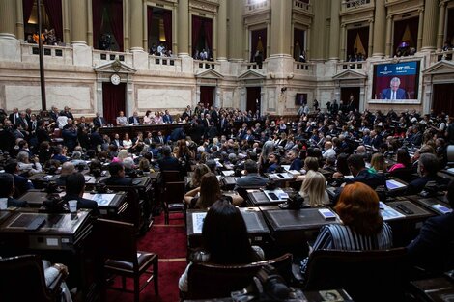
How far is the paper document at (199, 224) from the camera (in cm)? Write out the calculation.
Edges: (199, 212), (199, 234)
True span parallel to the image plane ≈ 19.7 cm
Span in the image = 234 − 212 = 22 px
Focal length ≈ 350 px
Distance = focal length × true span / span in the image = 350 × 19.7 / 22 = 313.4 cm
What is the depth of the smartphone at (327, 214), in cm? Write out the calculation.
Edges: (319, 208), (334, 219)
True span parallel to the image plane ≈ 17.2 cm
Span in the image = √((334 − 319)² + (219 − 208)²) = 19 px
Distance = focal length × true span / span in the image = 350 × 17.2 / 19 = 316.8 cm
